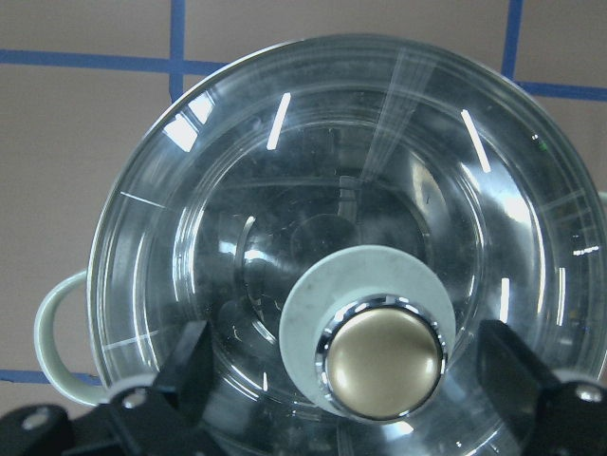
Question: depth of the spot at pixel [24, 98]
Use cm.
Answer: Roughly 31.7 cm from the viewpoint.

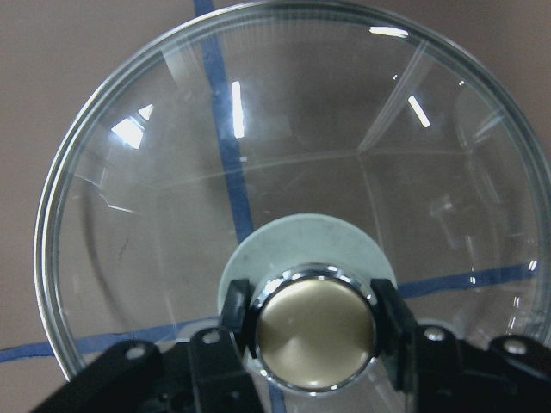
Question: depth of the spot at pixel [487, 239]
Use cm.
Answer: Roughly 22.0 cm from the viewpoint.

